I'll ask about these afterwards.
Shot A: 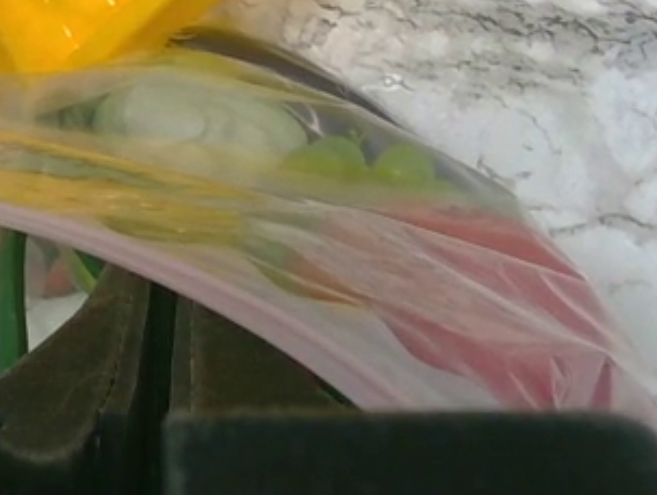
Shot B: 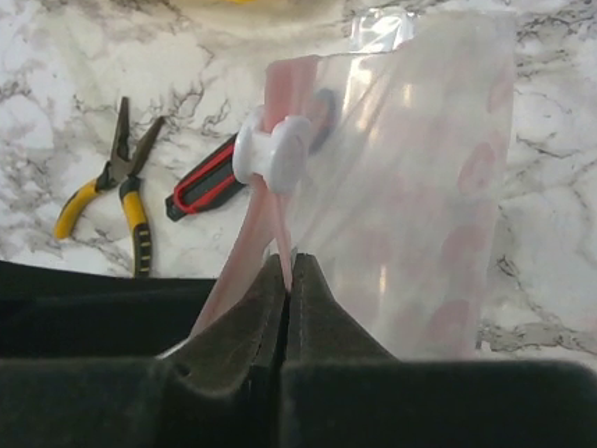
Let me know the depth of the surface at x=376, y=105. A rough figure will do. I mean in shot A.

36cm

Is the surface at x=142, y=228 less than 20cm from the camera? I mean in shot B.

nope

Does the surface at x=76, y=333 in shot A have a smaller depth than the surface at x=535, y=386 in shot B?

nope

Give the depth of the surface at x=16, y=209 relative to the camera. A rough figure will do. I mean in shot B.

55cm

